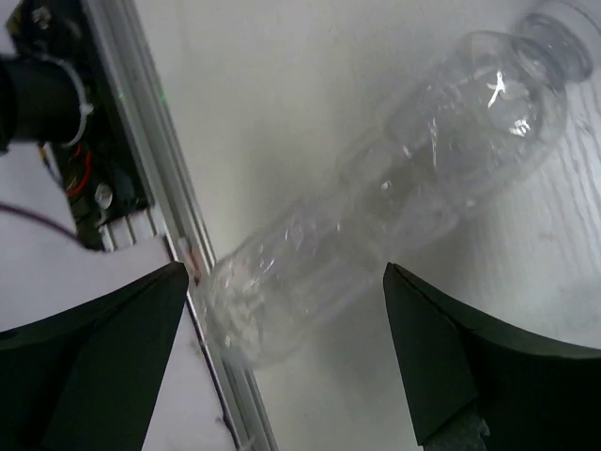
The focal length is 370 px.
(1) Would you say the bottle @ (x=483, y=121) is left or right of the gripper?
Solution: right
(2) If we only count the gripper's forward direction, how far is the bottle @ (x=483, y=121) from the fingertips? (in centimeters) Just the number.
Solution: 6.4
